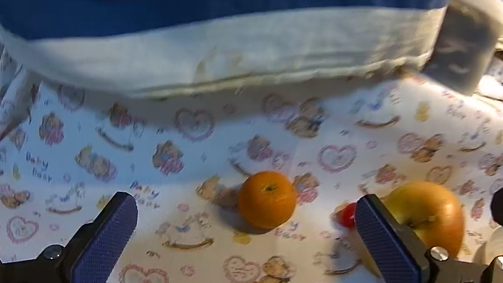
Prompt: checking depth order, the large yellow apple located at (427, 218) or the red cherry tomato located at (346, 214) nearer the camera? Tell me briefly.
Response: The large yellow apple, by the look of it.

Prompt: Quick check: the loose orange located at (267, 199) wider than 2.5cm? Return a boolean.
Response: True

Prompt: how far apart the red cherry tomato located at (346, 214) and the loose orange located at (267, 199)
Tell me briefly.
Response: I get 8.6cm.

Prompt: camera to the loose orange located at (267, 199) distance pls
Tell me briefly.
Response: I'd say 20.8cm.

